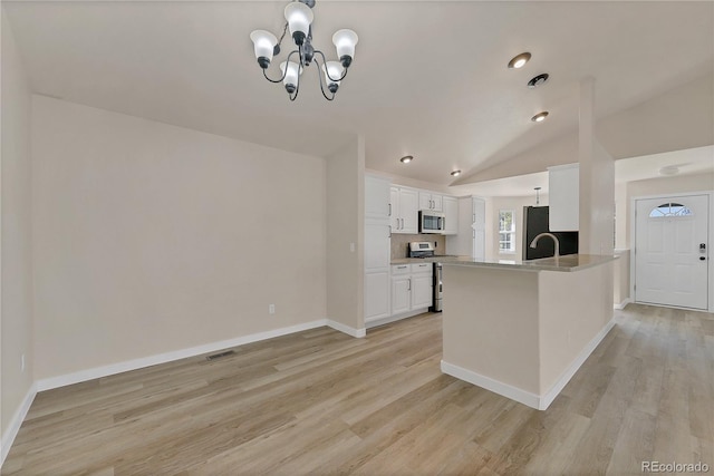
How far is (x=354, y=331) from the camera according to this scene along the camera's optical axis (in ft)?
12.5

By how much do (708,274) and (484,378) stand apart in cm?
550

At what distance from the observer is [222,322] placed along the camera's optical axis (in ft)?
11.1

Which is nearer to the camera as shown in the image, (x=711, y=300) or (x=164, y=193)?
(x=164, y=193)

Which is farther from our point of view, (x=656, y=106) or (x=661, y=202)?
(x=661, y=202)

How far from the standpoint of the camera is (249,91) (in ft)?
9.25

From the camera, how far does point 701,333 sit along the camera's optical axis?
12.5 feet

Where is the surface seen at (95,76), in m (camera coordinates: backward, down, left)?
(-2.38, -1.34, 2.16)

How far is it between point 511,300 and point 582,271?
1.34 metres

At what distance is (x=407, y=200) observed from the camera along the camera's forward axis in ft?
16.4

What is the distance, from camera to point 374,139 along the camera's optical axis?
4.05 metres

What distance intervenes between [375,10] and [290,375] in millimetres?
3187

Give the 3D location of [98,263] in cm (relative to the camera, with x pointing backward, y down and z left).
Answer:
(-270, 24, 242)

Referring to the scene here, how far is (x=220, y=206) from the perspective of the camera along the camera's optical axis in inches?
133

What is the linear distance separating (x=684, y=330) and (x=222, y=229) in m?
6.26

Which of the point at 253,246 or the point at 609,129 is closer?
the point at 253,246

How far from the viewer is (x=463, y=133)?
4.30 metres

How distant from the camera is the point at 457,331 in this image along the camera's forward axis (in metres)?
2.66

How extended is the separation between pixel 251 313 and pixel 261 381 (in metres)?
1.17

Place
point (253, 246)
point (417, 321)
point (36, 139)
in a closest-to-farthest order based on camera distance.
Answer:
point (36, 139)
point (253, 246)
point (417, 321)

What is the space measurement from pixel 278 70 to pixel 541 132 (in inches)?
167

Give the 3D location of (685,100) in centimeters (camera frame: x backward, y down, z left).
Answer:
(-390, -186, -444)

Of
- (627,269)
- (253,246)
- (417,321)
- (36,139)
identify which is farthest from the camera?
(627,269)
